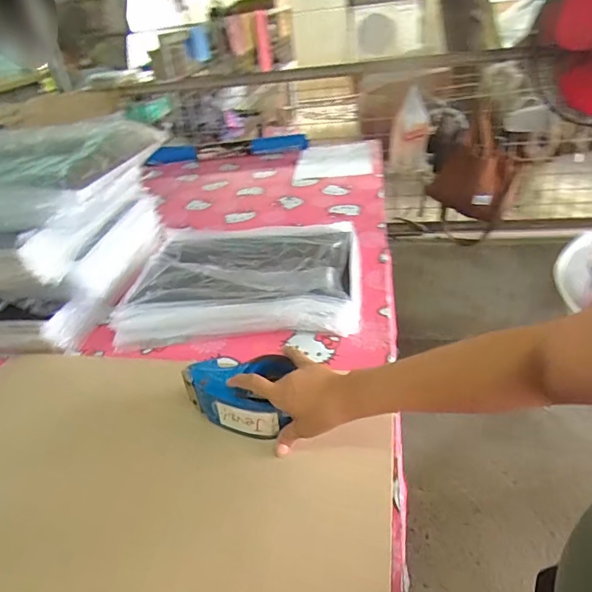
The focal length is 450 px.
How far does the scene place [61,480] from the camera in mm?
506

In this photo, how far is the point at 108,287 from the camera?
79.5 centimetres

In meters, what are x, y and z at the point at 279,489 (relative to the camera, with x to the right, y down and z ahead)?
(-0.019, 0.215, 0.502)

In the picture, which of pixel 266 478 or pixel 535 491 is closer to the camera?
pixel 266 478

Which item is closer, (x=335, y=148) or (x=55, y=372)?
(x=55, y=372)

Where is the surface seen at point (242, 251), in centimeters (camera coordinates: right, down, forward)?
(-10.6, -8.8, 88.7)

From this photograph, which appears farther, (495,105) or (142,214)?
(495,105)

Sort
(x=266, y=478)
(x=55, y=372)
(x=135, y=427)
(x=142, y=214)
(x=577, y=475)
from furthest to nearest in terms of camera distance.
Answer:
(x=577, y=475)
(x=142, y=214)
(x=55, y=372)
(x=135, y=427)
(x=266, y=478)

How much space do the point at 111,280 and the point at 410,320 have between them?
4.382 ft

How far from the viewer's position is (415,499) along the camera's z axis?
1.356 metres

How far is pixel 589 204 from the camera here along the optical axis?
61.82 inches

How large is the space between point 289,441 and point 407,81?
4.534 feet

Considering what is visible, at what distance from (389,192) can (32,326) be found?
127.6 centimetres

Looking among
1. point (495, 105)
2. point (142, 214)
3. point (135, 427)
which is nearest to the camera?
point (135, 427)

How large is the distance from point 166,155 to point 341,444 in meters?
1.387

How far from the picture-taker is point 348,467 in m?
0.515

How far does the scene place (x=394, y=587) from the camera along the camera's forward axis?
0.400m

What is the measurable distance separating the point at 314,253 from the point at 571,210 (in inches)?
48.26

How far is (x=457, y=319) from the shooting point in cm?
180.6

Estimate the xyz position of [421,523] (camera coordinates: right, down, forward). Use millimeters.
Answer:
(362, 657, 1304)

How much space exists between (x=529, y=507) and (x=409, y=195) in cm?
106.8

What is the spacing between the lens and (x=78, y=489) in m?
0.502

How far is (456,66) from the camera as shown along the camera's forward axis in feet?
4.550
